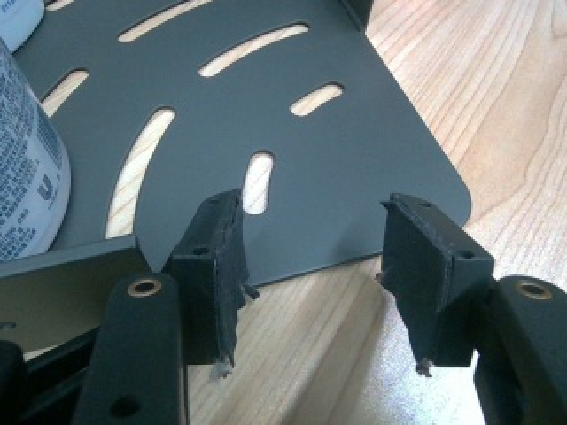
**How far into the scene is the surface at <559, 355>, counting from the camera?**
Roughly 1.9 in.

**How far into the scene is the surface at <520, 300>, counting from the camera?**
Roughly 2.3 in.

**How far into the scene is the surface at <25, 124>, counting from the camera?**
Roughly 3.6 in.

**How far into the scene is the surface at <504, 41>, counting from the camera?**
Roughly 7.0 in.

